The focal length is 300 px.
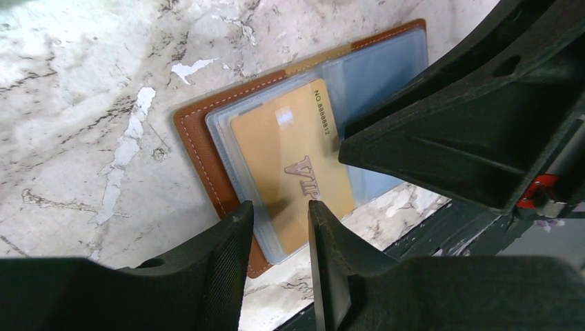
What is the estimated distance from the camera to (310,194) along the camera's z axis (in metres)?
0.171

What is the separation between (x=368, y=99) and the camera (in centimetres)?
17.1

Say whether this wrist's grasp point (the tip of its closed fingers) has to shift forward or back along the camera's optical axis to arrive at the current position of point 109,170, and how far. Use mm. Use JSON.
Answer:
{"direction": "back", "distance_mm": 23}

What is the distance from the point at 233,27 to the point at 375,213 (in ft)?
0.515

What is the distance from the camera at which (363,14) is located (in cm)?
16.4

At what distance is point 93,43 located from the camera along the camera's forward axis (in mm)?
111

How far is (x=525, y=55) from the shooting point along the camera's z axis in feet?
0.329

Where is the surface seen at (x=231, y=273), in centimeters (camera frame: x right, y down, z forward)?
(-2.0, 3.3, 9.5)

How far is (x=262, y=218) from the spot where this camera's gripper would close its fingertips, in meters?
0.019

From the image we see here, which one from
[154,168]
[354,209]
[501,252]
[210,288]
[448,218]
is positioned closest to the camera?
[210,288]

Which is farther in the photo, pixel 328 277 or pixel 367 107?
pixel 367 107

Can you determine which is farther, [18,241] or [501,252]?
[501,252]

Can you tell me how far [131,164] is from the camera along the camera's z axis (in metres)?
0.130

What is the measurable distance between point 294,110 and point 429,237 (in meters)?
0.194

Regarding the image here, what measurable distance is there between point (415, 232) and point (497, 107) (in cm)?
15.9

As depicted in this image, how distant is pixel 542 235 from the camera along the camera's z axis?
40.2 cm

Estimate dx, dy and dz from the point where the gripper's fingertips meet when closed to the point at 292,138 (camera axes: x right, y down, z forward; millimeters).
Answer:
(6, -34, 6)

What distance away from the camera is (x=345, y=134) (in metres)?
0.170

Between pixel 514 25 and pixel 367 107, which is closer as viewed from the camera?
pixel 514 25

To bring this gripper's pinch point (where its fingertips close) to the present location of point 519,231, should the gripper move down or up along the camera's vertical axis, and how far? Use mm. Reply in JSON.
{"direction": "down", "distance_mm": 57}

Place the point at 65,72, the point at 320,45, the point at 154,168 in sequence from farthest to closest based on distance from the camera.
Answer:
the point at 320,45 > the point at 154,168 > the point at 65,72

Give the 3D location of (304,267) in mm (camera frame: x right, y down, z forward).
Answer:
(6, 66, 202)

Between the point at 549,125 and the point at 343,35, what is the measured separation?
0.336 feet

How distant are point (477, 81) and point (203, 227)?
5.53 inches

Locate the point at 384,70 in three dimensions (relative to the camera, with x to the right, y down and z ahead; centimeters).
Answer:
(5.1, -5.6, 17.0)

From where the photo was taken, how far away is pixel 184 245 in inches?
3.51

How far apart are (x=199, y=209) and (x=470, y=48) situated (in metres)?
0.148
